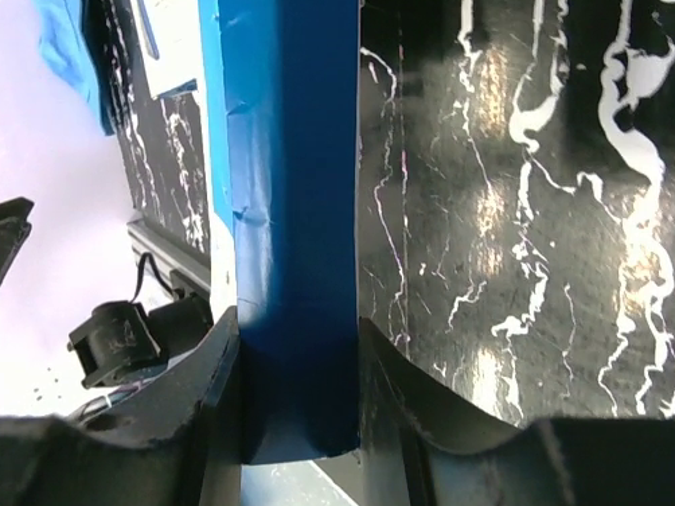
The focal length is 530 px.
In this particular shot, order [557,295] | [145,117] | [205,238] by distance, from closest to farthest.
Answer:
[557,295] < [205,238] < [145,117]

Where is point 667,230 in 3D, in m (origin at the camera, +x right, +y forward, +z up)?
(0.120, 0.197, 0.008)

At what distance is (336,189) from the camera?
0.115m

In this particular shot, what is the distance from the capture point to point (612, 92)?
7.74 inches

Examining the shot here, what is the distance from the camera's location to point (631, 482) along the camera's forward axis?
3.2 cm

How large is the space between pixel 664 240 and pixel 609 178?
3.0 cm

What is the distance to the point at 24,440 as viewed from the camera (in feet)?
0.126

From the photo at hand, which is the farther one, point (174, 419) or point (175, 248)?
point (175, 248)

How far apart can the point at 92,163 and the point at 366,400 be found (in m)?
0.795

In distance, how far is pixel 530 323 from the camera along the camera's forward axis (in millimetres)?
259

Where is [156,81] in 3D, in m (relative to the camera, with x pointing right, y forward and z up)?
(-0.138, 0.393, 0.131)

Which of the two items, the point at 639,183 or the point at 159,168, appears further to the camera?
the point at 159,168

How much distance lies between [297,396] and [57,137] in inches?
30.62

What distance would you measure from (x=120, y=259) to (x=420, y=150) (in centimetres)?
71.8

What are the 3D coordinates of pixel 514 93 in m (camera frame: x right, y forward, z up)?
(0.075, 0.228, 0.068)

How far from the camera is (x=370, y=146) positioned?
0.314 meters

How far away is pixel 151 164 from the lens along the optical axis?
0.662 metres

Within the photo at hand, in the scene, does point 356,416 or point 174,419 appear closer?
point 174,419

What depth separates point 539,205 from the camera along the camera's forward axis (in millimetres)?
235

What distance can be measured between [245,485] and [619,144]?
700 mm

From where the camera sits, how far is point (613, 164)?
204 mm

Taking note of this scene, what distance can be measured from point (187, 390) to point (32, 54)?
0.794 meters

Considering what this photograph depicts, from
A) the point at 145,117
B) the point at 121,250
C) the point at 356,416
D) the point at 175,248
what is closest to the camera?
the point at 356,416
